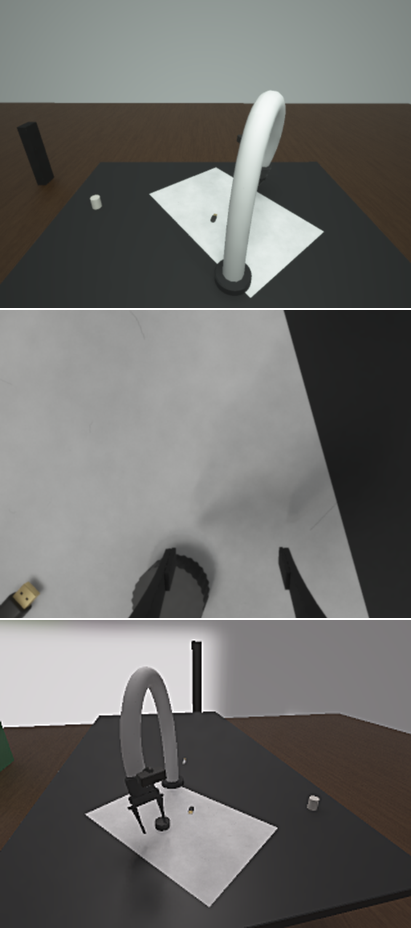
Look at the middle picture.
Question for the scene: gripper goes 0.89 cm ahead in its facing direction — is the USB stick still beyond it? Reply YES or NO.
YES
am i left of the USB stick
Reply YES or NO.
NO
